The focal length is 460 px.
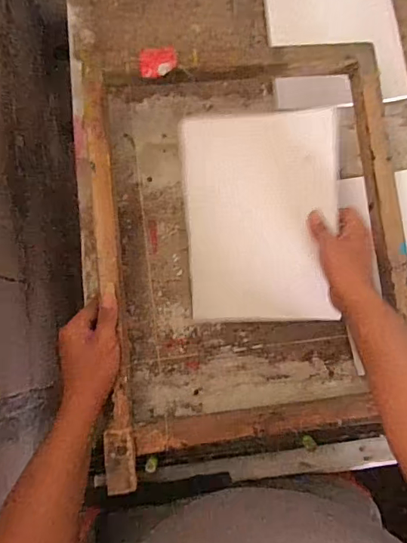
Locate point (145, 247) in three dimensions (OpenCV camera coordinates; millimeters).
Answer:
(-81, -35, 653)

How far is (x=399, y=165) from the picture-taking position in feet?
2.190

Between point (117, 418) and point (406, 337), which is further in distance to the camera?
point (117, 418)

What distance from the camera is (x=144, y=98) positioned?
0.674m

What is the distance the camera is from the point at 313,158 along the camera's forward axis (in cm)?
58.4

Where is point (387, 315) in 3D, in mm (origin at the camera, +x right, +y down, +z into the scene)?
(192, 45, 472)

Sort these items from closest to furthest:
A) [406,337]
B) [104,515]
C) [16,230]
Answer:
[406,337] < [104,515] < [16,230]

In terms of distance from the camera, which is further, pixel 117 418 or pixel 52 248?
pixel 52 248

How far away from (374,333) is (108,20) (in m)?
0.583

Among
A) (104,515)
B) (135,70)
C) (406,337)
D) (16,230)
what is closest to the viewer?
(406,337)

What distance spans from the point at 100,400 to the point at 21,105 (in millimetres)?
872

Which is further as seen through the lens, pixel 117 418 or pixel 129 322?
pixel 129 322

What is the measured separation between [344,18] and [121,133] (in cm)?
38.9

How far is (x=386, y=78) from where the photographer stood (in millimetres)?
672

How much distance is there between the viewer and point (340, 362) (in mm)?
631

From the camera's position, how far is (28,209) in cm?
105.5

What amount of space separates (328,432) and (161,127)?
470 mm

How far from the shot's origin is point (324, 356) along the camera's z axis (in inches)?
24.89

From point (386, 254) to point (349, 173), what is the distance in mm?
148

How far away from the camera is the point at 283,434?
0.562 meters

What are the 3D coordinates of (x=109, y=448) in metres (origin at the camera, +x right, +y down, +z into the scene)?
(-0.106, 0.199, 0.543)

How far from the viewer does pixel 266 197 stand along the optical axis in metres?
0.612

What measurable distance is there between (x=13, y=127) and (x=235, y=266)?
2.425 feet
